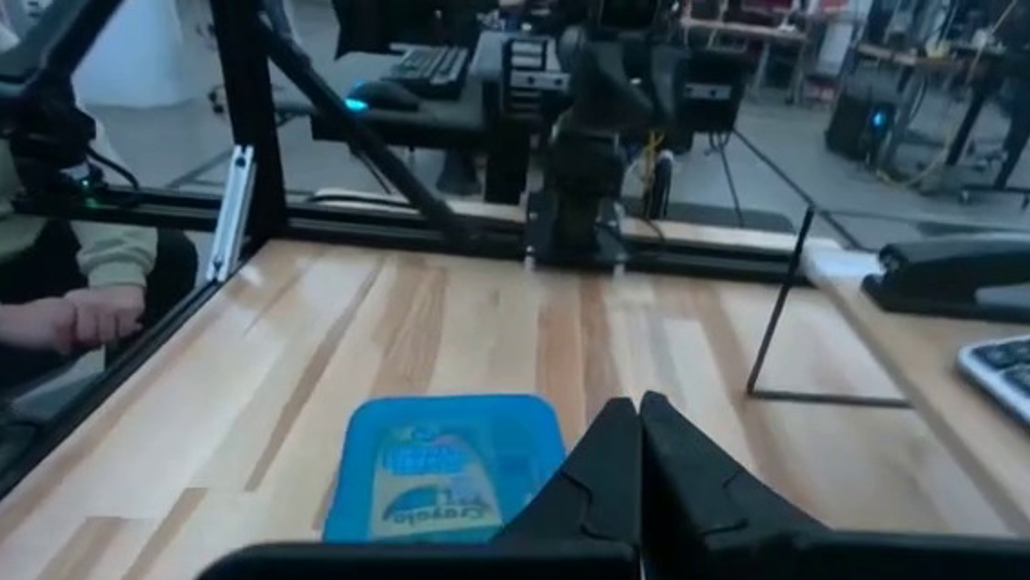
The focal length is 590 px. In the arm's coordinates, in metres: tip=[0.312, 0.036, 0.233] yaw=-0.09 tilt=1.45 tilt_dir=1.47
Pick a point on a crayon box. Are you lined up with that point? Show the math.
Crayon box: pixel (434, 472)
Where the gripper would land if lowered straight down: below the picture
Error right in the picture: about -0.075 m
Error up in the picture: about 0.181 m
Picture right, in the arm's axes = (cos(yaw), sin(yaw)) = (cos(-0.09), sin(-0.09)) = (0.996, -0.090)
Picture up, in the arm's axes = (-sin(yaw), cos(yaw)) = (0.090, 0.996)
Move = error right * picture right + error up * picture up = -0.075 * (0.996, -0.090) + 0.181 * (0.090, 0.996) = (-0.058, 0.187) m
Goal = tip + move = (0.312, 0.036) + (-0.058, 0.187) = (0.254, 0.223) m
Distance to move = sqrt((-0.058)^2 + 0.187^2) = 0.196 m
Lined up (within 0.02 m)? 0.196 >= 0.02, so no
